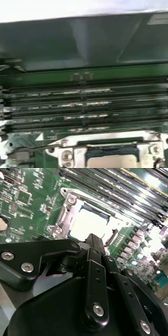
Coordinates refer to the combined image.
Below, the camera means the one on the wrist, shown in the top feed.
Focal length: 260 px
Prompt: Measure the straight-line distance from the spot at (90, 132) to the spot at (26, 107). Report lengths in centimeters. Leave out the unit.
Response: 5.4

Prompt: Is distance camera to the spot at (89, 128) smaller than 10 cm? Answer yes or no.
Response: no

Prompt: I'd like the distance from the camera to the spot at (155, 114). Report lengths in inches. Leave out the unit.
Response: 8.0

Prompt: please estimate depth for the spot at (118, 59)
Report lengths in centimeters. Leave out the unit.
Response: 19.1

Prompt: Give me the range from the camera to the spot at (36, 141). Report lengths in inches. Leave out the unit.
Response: 8.1

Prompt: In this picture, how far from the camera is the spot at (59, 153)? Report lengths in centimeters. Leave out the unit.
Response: 20.1

